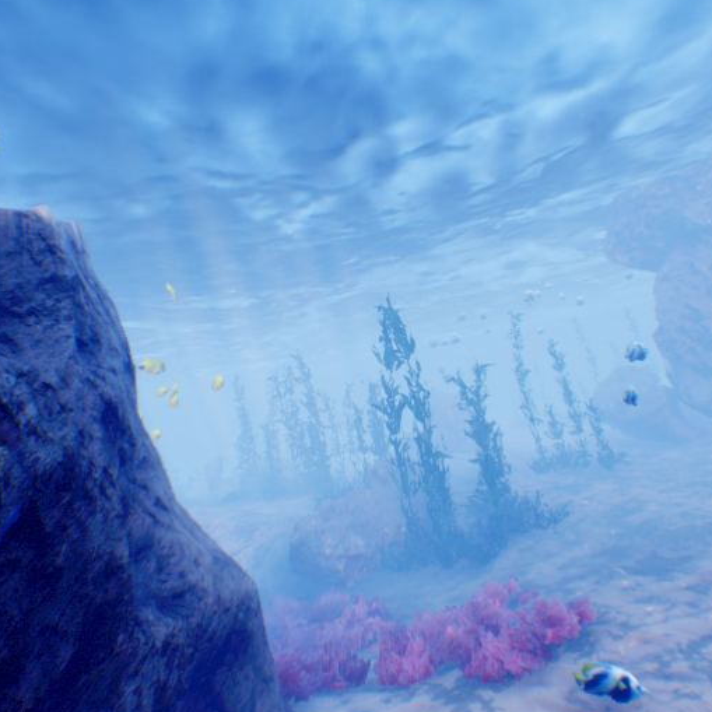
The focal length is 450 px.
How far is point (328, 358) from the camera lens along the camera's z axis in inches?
2602

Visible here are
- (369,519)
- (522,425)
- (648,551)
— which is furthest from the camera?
(522,425)

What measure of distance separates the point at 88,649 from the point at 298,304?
101 feet

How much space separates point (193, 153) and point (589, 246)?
94.2ft

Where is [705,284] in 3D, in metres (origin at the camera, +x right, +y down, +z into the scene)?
(15.80, -3.26, 19.35)

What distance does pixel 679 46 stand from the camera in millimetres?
12398

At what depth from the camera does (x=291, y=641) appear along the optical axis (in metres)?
11.8

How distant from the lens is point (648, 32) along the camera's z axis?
1166 centimetres

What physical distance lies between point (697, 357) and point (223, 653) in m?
22.1

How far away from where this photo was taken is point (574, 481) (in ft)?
55.1

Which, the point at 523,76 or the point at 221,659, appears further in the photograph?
the point at 523,76

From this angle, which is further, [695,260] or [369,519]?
[695,260]

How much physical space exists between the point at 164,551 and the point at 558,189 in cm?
2245

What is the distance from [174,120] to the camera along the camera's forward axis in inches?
486

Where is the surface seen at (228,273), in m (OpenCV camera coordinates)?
(-7.00, -4.66, 24.85)

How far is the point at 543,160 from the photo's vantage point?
17.9 meters

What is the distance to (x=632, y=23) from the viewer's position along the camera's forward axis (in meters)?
11.2

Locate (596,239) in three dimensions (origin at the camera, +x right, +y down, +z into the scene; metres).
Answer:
(17.03, -8.27, 30.40)

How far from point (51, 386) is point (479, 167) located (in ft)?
58.0

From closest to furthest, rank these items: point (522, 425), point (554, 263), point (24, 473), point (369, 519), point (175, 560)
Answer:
point (24, 473) < point (175, 560) < point (369, 519) < point (554, 263) < point (522, 425)

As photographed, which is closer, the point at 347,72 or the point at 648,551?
the point at 648,551

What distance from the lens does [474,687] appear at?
21.1 feet

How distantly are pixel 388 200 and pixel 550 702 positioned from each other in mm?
17584
